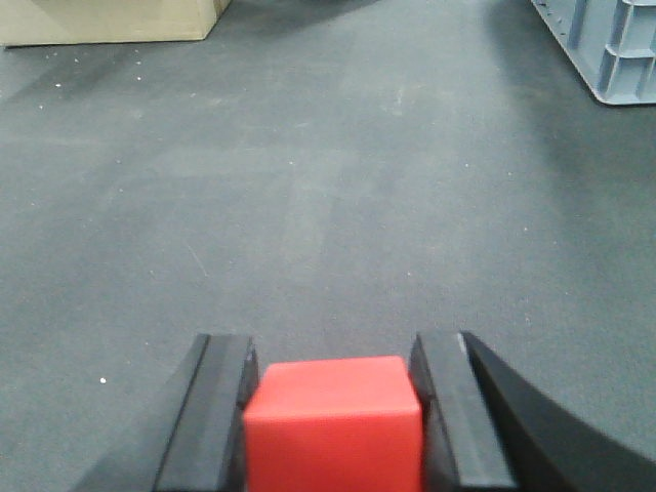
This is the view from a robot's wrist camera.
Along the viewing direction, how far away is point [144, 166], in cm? About 67.8 centimetres.
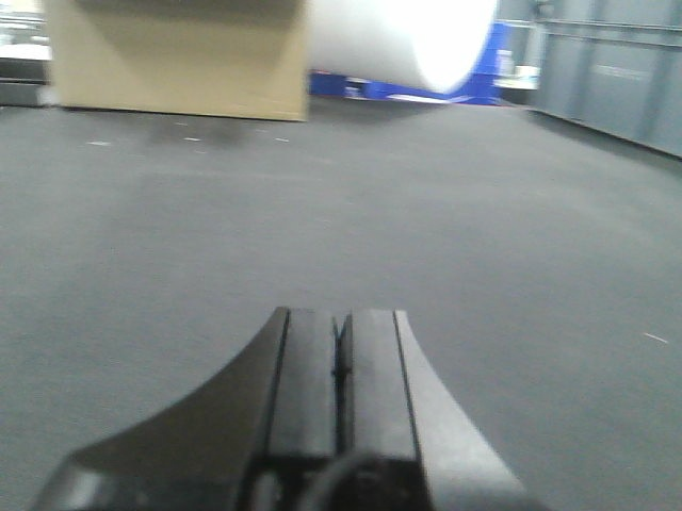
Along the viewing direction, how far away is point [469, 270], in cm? About 48.4 centimetres.
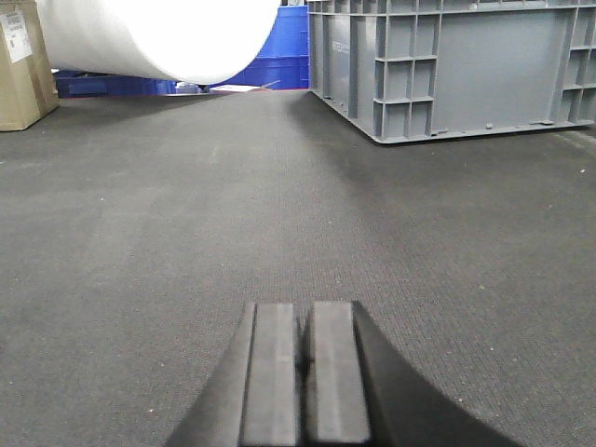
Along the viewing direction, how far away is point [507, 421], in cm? About 26.9 centimetres.
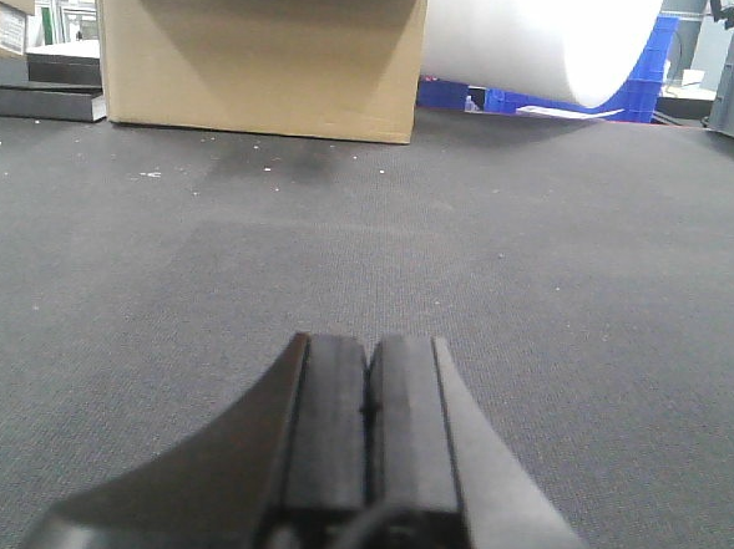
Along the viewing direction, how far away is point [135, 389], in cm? About 33.5 centimetres.
